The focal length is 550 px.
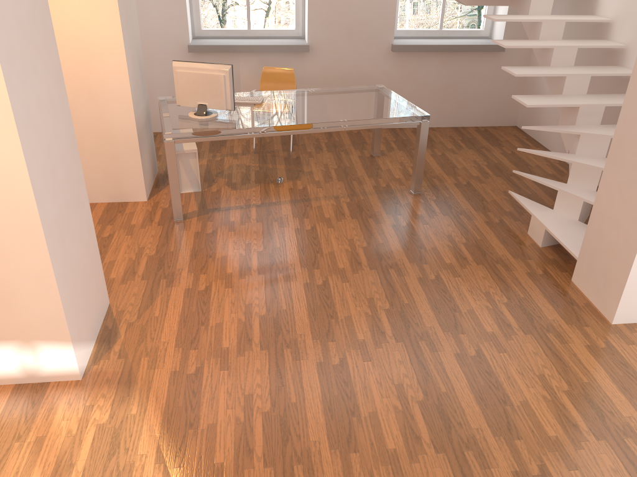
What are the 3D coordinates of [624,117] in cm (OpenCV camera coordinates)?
(181, -72, 327)

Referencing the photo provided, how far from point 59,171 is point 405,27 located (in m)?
6.75

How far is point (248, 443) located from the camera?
2.61 m

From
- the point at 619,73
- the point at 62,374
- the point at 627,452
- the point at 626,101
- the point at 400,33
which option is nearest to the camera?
the point at 627,452

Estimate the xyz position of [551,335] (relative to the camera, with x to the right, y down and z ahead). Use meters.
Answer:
(1.42, 0.59, 3.35)

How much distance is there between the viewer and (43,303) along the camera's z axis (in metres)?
2.69

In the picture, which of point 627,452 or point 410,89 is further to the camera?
point 410,89

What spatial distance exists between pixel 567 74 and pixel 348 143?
2.43 metres

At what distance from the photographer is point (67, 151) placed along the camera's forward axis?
287 centimetres

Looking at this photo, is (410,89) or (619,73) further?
(410,89)

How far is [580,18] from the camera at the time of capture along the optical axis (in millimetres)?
5096

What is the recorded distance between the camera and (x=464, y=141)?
254 inches

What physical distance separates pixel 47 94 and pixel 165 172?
112 inches

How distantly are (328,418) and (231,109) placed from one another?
2.79 metres

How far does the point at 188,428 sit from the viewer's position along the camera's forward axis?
2.68 metres

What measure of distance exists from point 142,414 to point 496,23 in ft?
19.6

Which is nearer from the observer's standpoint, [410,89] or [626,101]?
[626,101]

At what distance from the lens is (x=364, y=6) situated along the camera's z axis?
6.10 m

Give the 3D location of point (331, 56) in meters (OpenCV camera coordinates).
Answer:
(0.15, -2.09, 6.32)

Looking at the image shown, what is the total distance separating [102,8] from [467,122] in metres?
4.47

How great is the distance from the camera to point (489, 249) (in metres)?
4.25

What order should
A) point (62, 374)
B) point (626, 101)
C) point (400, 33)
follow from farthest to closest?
1. point (400, 33)
2. point (626, 101)
3. point (62, 374)

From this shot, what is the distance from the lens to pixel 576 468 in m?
2.52
